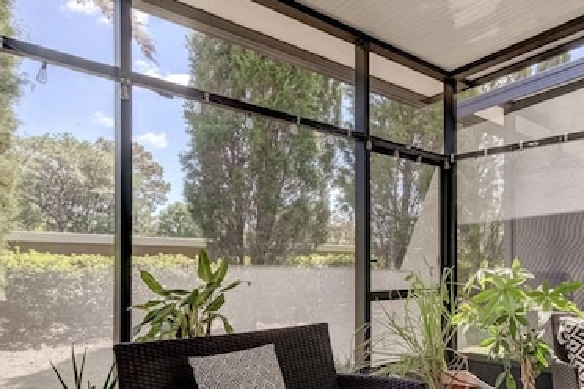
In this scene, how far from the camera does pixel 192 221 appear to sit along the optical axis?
290 cm

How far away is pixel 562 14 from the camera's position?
3426mm

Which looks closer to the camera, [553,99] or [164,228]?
[164,228]

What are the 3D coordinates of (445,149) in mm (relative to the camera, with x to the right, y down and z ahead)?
(1432, -409, 4339)

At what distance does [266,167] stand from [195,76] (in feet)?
2.29

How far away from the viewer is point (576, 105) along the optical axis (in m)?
3.52

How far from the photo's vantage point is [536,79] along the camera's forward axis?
380 cm

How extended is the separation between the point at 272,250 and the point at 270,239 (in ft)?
0.25

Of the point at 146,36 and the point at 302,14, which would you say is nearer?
the point at 146,36

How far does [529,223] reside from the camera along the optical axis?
3.70m

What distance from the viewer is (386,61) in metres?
4.08

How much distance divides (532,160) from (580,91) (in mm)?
607

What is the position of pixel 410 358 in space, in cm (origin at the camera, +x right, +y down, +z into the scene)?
(74, 102, 280)

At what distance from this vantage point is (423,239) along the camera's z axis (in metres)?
4.10

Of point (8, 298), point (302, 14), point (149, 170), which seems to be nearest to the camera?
point (8, 298)

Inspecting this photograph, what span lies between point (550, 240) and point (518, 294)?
921mm

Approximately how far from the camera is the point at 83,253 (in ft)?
8.50

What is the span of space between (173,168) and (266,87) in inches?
35.2

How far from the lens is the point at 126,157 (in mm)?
2690

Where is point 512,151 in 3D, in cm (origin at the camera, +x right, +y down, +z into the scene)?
(187, -36, 388)

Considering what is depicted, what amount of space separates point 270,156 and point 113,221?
1.10 meters

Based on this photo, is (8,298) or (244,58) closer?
(8,298)

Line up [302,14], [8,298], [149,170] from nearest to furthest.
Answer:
[8,298] < [149,170] < [302,14]
